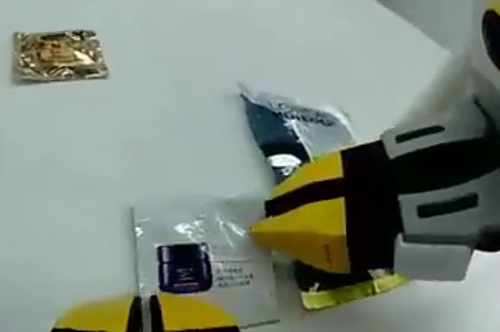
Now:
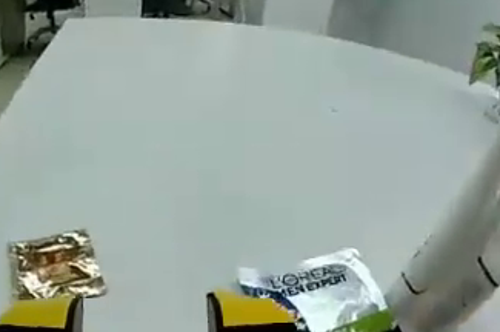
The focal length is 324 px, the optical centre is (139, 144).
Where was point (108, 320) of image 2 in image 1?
[108, 95]
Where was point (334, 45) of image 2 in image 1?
out of view
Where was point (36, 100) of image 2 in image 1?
out of view
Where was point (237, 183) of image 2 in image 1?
[238, 33]
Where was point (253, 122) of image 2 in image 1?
[255, 2]
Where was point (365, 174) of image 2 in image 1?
[355, 70]
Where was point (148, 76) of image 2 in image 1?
out of view
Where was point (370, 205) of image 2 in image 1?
[358, 90]
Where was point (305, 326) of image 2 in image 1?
[300, 147]
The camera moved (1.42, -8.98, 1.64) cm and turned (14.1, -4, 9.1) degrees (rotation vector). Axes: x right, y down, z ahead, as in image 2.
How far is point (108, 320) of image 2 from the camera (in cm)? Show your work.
Same point in image 1: (108, 95)
Lens distortion: too large to triangulate
Estimated depth ≈ 18.4 cm
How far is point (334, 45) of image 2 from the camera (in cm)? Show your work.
Same point in image 1: out of view, so can't triangulate
Estimated depth ≈ 83.3 cm
